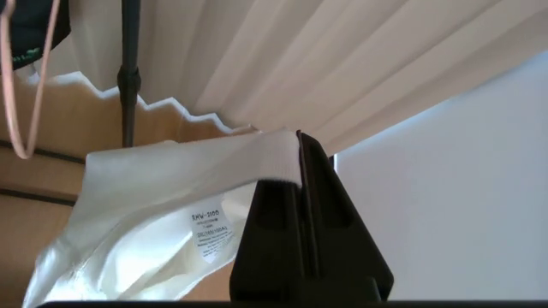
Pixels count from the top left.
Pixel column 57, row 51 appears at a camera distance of 963 millimeters.
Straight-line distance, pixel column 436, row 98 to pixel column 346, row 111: 342 millimeters.
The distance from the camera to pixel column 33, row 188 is 1014 millimeters.
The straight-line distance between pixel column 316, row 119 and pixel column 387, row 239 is 605 millimeters.
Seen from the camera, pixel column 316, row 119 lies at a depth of 1304 millimeters.
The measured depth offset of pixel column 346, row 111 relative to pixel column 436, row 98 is 173 millimeters.
